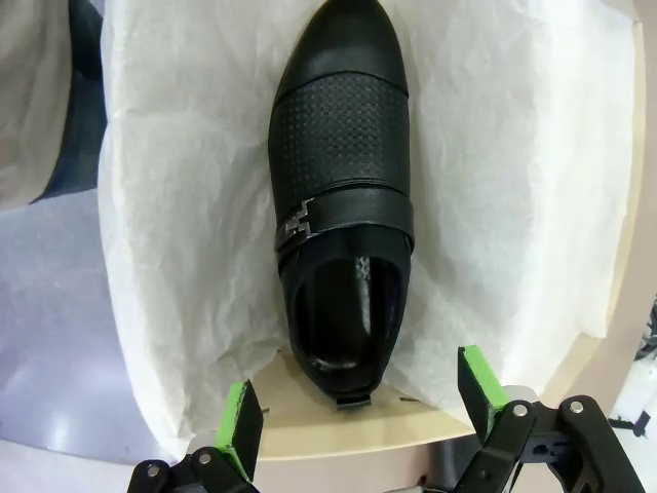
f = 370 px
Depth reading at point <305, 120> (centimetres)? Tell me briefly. The distance between the lens and point <305, 120> is 20.1 centimeters.
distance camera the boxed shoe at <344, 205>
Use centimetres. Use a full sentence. The camera depth at the boxed shoe at <344, 205> is 19.3 centimeters.
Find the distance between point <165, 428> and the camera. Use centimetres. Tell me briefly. Point <165, 428> sits 18.3 centimeters from the camera.
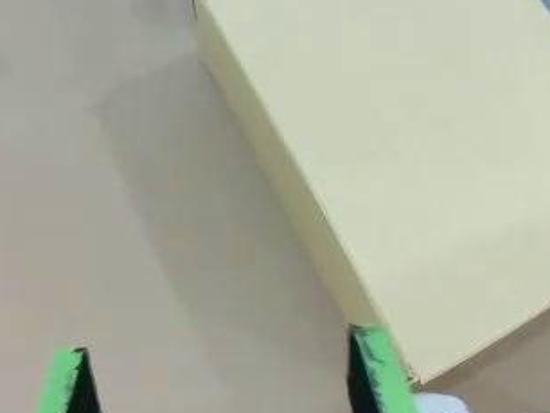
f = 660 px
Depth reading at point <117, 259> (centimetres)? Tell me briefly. The distance between the lens and point <117, 259> is 52.1 centimeters.
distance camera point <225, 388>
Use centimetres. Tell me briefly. The camera depth at point <225, 388> is 47.5 centimeters.
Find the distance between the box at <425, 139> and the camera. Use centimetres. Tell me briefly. The box at <425, 139> sits 38.2 centimeters from the camera.
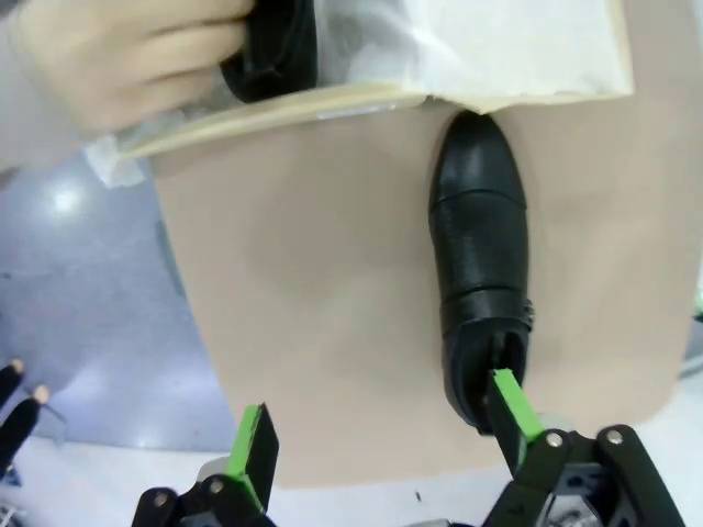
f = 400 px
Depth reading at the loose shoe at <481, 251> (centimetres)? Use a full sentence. The distance between the lens and the loose shoe at <481, 251> is 29.9 centimeters.
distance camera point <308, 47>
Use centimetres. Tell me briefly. The camera depth at point <308, 47> is 21.6 centimeters.
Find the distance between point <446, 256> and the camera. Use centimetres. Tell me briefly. Point <446, 256> sits 31.2 centimeters from the camera.
